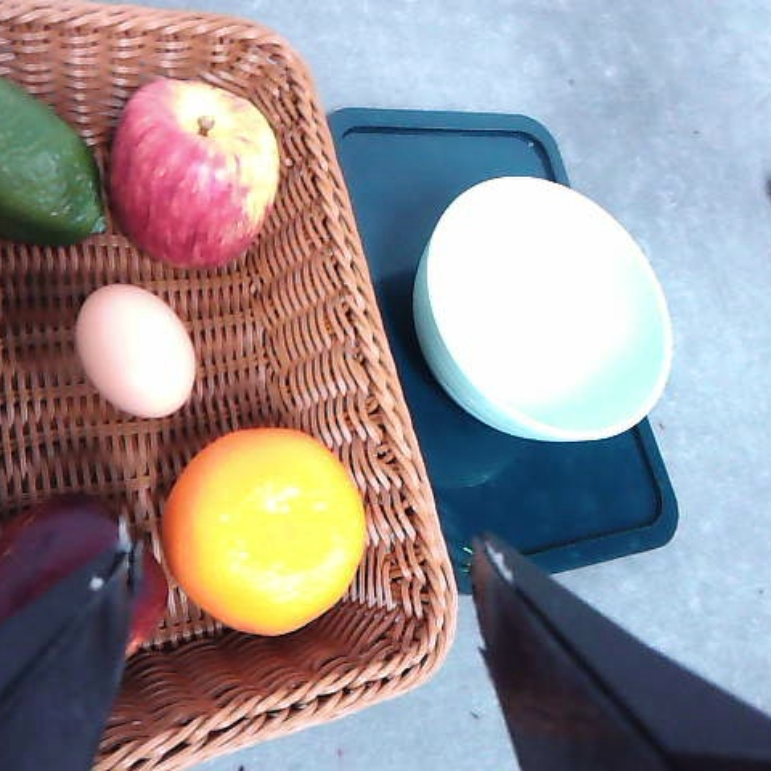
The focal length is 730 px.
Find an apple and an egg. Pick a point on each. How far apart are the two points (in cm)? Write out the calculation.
Apple: at (193, 153), depth ≈ 28.4 cm
Egg: at (137, 354), depth ≈ 28.3 cm
Difference in the image plane ≈ 8.1 cm
Depth difference = 28.4 − 28.3 = 0.1 cm
Distance = √(difference in the image plane² + depth difference²) = √(8.1² + 0.1²) = 8.1 cm
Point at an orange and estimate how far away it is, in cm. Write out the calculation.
Position in the image: (265, 530)
Edges: (193, 458), (337, 601)
Apparent size = √((337 − 193)² + (601 − 458)²) = 203 px
Actual size ≈ 7.5 cm
Distance from the camera = focal length × actual size / apparent size = 730 × 7.5 / 203 = 27.0 cm
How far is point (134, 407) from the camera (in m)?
0.287
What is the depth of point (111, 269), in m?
0.336
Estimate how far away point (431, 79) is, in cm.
45.8
